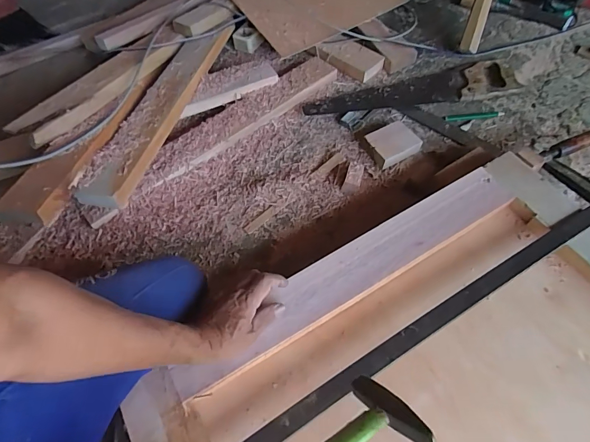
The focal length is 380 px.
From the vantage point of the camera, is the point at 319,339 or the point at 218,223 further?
the point at 218,223

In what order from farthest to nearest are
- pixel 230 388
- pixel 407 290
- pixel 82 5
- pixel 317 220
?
pixel 82 5 → pixel 317 220 → pixel 407 290 → pixel 230 388

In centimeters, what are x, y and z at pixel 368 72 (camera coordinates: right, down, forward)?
(18.0, -36.5, 93.0)

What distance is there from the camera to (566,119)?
2.778ft

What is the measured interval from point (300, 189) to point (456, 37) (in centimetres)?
67.3

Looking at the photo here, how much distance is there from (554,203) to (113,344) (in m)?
0.672

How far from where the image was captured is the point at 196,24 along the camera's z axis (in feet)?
2.931

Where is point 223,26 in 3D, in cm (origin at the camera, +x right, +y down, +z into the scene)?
(-17.4, -47.7, 92.6)

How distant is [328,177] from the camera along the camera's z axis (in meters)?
0.753

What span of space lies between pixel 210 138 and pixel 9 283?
560 millimetres

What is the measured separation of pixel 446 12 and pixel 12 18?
4.062 ft

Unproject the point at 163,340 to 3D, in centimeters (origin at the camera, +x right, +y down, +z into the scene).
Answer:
(-14.4, 13.1, 41.2)

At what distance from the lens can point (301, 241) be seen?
2.266ft

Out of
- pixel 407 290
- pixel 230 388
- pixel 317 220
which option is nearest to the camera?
pixel 230 388

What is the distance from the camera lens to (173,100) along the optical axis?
30.08 inches

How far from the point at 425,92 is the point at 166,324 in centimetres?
76.7

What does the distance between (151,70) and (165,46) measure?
8.0 centimetres

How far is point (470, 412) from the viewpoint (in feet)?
1.627

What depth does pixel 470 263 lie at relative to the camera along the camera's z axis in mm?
607

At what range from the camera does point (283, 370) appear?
1.709 ft

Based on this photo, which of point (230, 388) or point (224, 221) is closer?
point (230, 388)

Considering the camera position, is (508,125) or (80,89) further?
(508,125)

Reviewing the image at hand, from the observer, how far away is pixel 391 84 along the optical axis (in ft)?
3.049
